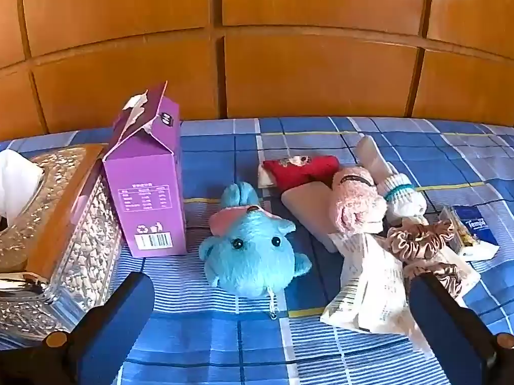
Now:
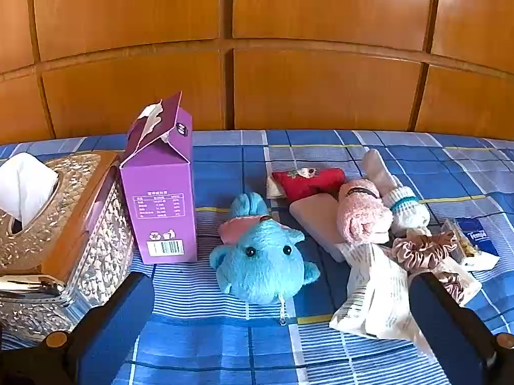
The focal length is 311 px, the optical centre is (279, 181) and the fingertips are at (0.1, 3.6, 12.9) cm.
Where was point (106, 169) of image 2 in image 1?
[92, 163]
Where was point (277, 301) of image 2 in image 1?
[266, 294]
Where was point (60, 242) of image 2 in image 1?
[44, 238]
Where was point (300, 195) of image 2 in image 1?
[292, 183]
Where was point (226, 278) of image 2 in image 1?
[214, 271]
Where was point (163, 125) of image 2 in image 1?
[146, 115]
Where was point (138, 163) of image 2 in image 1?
[122, 155]
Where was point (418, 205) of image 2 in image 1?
[414, 193]
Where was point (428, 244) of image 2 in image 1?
[424, 233]
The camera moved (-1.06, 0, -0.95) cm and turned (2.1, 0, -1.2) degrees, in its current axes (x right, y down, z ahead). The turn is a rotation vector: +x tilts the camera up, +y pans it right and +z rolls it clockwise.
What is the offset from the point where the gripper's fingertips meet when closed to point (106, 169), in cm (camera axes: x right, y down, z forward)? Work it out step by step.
Match in image 1: (92, 163)
Lens distortion: too large to triangulate
Depth ≈ 24.9 cm
Right of the camera ≈ -15.6 cm
Down from the camera ≈ -1.1 cm
Offset = (right, down, depth) - fingertips = (-15.6, -1.1, 24.9) - (0.1, 3.6, 12.9) = (-15.7, -4.7, 12.0) cm
If I closed now, would that point be between the fingertips? no
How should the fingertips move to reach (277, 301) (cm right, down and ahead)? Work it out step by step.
Match in image 1: (266, 294)
Lens distortion: small
Corrected for the turn = (266, 294) rotated by (-2.1, 0, 1.2) degrees = (263, 307)
Disparity in x = 263 - 277 = -14 px
Pixels from centre = 263 - 279 = -16 px
Depth = (focal length × move right - pixels from centre × move ahead) / disparity = (311 × (-1.06) - (-16) × (-0.95)) / (-14) = (-329.66 - 15.2) / (-14) = -344.86 / (-14) = 24.6 cm
Right of the camera ≈ -0.2 cm
Down from the camera ≈ 10.0 cm
Offset = (right, down, depth) - fingertips = (-0.2, 10.0, 24.6) - (0.1, 3.6, 12.9) = (-0.3, 6.4, 11.7) cm
If I closed now, would that point be between the fingertips? no
